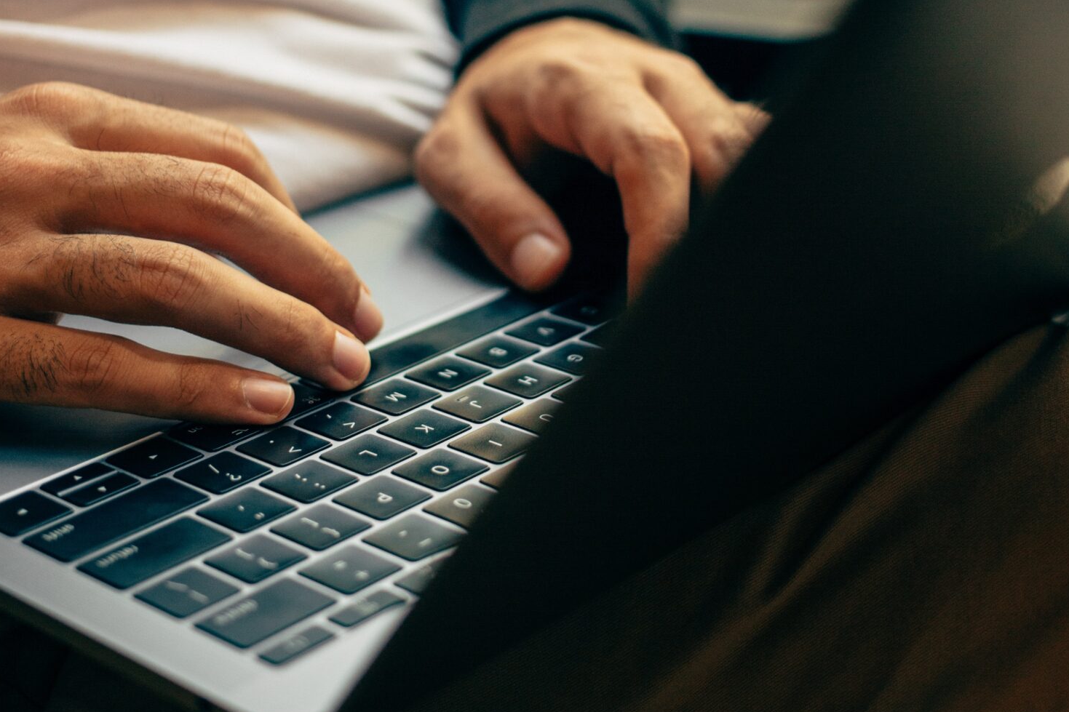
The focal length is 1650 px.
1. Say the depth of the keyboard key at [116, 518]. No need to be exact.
39 centimetres.
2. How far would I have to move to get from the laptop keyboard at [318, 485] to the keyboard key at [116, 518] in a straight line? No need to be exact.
5 centimetres.
